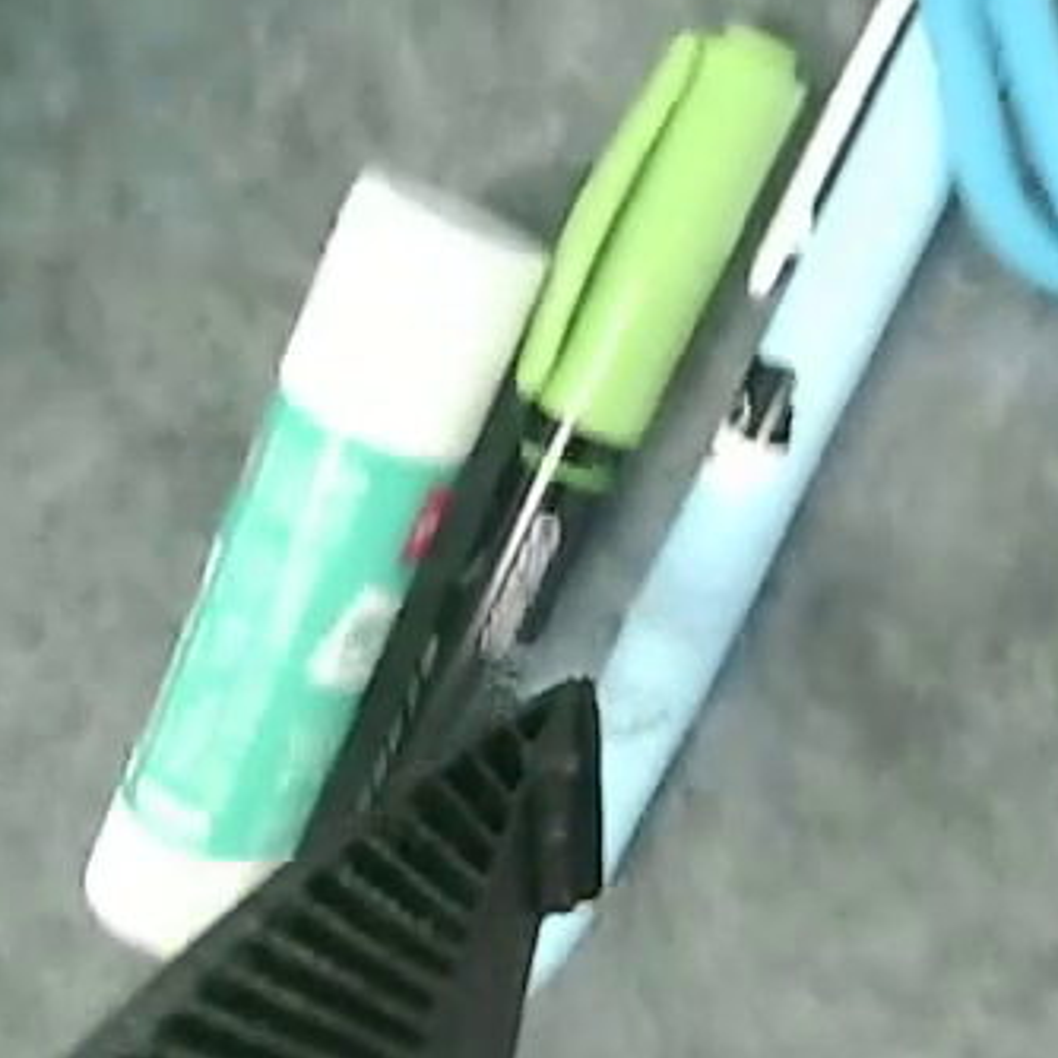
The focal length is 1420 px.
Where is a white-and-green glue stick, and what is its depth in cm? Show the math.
Position in the image: (302, 603)
Edge pixels: (214, 541), (397, 612)
Span in the image = √((397 - 214)² + (612 - 541)²) = 196 px
Actual span ≈ 1.9 cm
Depth = focal length × actual span / span in the image = 1420 × 1.9 / 196 = 13.8 cm
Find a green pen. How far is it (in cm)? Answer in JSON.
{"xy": [631, 270], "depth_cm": 14.3}
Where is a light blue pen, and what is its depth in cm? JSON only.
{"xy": [730, 511], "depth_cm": 15.3}
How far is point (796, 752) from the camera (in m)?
0.166
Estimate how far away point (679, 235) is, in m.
0.143
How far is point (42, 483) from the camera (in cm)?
15.9
